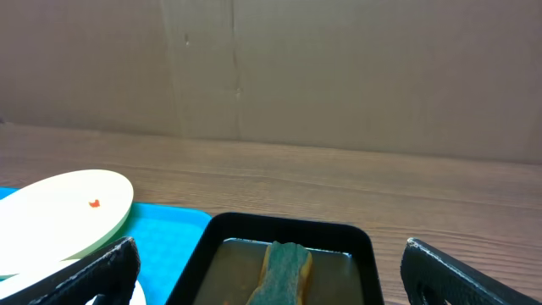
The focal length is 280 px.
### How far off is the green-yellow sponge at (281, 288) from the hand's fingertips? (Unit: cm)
19.8 cm from the fingertips.

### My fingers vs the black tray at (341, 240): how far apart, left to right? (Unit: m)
From here, 0.086 m right.

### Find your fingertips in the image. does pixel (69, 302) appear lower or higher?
In the image, pixel (69, 302) appears lower than the fingertips.

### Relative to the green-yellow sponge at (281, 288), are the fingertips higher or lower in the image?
The fingertips are higher in the image.

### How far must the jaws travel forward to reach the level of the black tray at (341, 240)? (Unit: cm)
That'd be 18.3 cm.

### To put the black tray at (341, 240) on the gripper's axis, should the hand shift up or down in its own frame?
Shift down.

